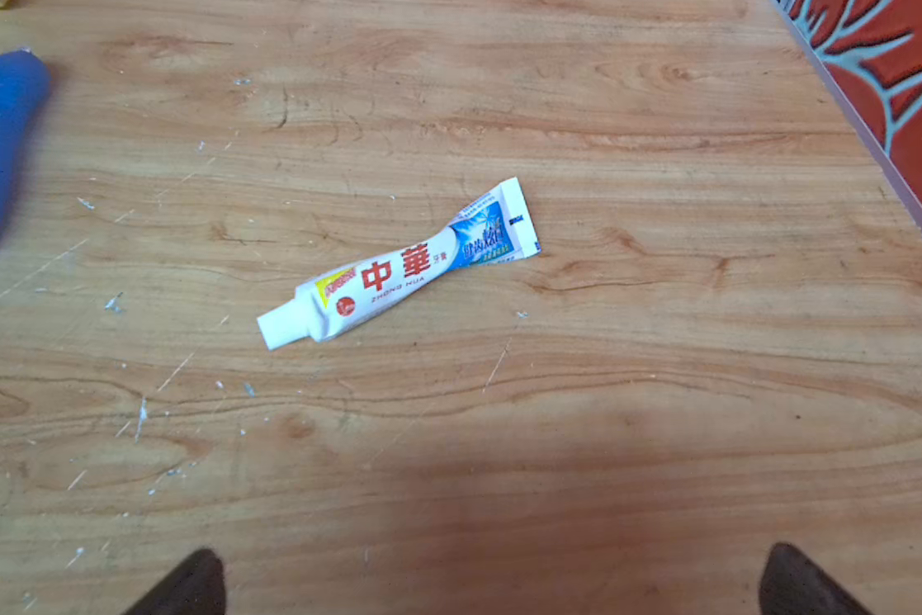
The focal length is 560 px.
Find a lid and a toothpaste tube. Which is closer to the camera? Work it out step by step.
Lid: at (283, 325), depth ≈ 17.8 cm
Toothpaste tube: at (487, 236), depth ≈ 20.5 cm
Compare the depths: 17.8 < 20.5
Closer: lid
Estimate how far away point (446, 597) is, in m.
0.15
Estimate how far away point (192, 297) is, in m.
0.20
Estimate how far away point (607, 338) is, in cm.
20.4
